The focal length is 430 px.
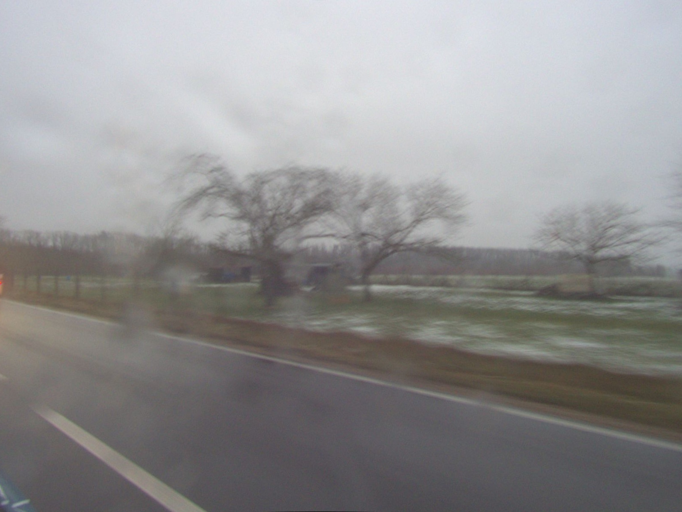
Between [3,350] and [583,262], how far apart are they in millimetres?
38993

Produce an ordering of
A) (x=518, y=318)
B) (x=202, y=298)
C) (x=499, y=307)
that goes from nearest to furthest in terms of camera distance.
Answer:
(x=518, y=318)
(x=499, y=307)
(x=202, y=298)

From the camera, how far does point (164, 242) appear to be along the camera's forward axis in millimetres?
74609

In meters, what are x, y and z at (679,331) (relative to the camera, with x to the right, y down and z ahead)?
(12.68, 2.75, 16.51)

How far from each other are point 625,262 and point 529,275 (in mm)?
9788

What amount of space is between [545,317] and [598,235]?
19591 mm

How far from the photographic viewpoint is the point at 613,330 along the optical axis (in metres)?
16.9

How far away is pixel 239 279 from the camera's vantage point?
188 feet

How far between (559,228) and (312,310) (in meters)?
25.4

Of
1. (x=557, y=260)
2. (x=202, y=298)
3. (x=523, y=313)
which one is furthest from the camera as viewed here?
(x=557, y=260)

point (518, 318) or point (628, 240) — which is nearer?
point (518, 318)

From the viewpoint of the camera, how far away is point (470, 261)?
28.0 m

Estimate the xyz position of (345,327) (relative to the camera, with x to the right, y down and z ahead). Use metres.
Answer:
(0.15, 2.61, 15.96)

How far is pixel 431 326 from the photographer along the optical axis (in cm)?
1667

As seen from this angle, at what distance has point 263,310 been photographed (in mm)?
21713

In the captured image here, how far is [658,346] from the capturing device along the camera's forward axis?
501 inches

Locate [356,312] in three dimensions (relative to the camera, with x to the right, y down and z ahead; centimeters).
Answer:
(79, 286, 2225)

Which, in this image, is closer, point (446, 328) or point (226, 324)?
point (226, 324)

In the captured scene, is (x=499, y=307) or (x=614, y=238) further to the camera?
(x=614, y=238)

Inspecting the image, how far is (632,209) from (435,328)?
26.9m

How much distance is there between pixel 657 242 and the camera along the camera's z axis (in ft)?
110

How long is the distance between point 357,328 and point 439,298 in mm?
19927

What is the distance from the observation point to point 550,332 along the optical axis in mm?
15726
